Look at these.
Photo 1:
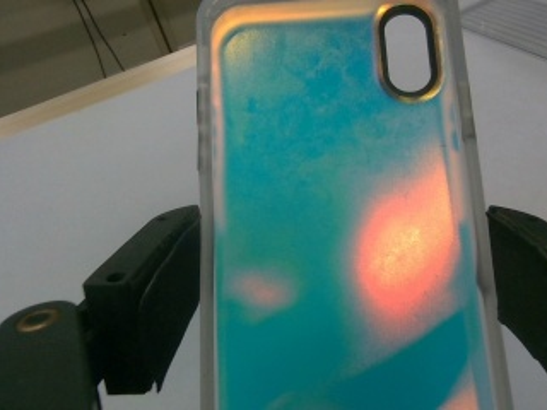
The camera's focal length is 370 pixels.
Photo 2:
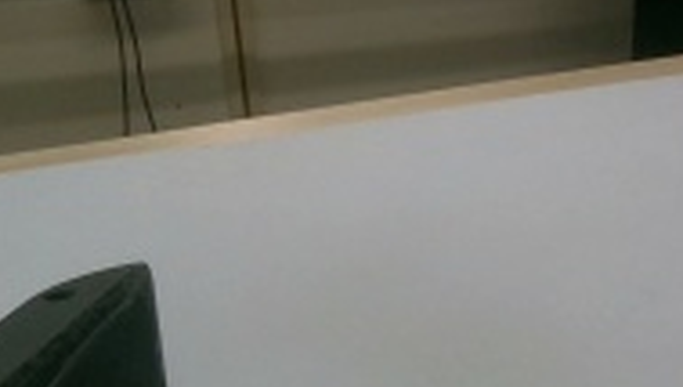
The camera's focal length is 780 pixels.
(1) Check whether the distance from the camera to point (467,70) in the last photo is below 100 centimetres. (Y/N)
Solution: N
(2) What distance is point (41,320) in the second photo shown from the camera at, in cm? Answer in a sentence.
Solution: Point (41,320) in the second photo shown is at a depth of 8.3 centimetres.
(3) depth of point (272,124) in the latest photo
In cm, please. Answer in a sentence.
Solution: The distance between the lens and point (272,124) in the latest photo is 55.0 centimetres.
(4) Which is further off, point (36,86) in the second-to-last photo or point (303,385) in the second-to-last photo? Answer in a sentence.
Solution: Between point (36,86) in the second-to-last photo and point (303,385) in the second-to-last photo, the more distant from the lens is point (36,86) in the second-to-last photo.
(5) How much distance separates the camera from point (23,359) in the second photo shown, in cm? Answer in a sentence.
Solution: From where the picture was taken, point (23,359) in the second photo shown is about 7.4 centimetres away.
